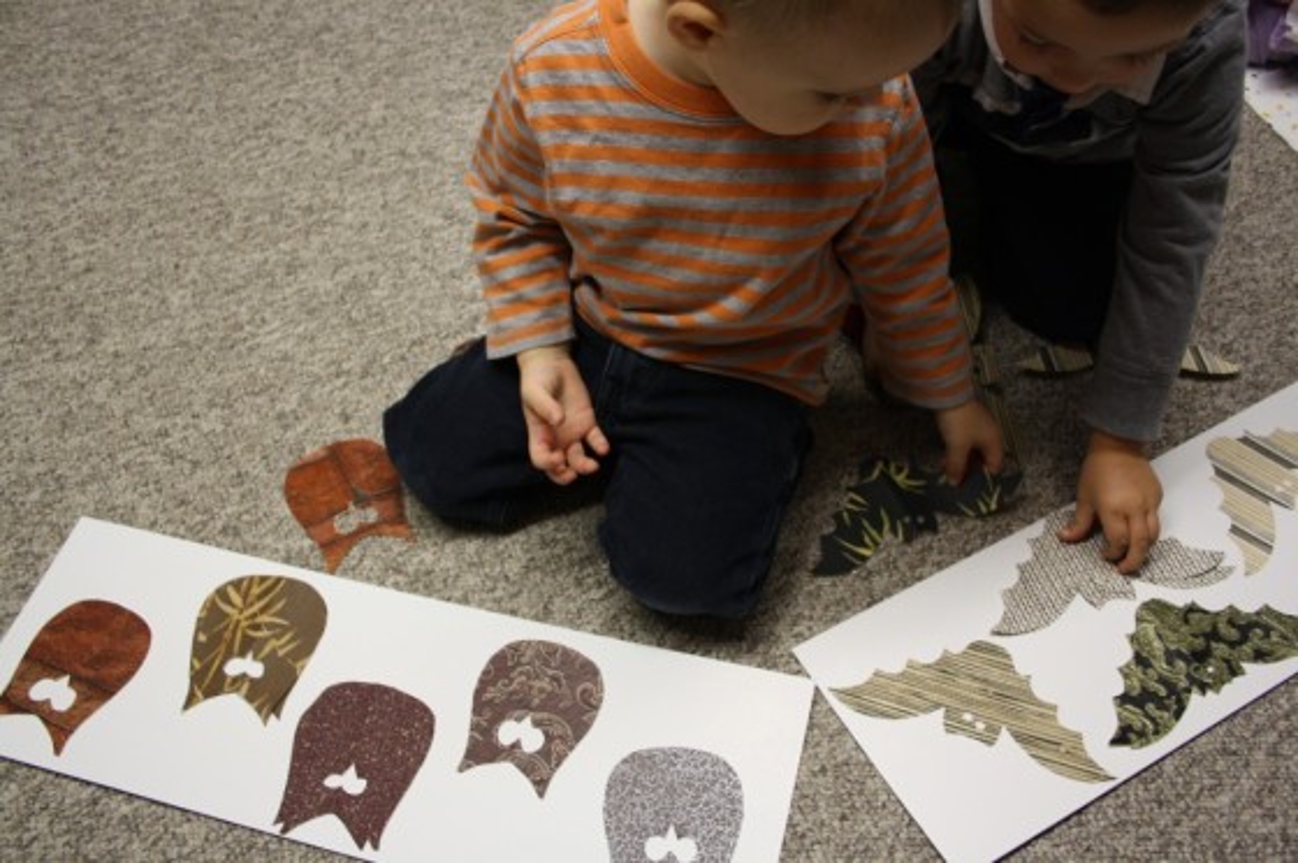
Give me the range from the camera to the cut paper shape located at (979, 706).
102.7 centimeters

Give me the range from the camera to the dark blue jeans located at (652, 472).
105.4 centimeters

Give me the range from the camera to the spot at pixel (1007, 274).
119.4 centimeters

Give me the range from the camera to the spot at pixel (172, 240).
123.9 centimeters

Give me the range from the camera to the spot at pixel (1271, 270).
121.5 centimeters

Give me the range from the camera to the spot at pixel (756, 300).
97.1 centimeters

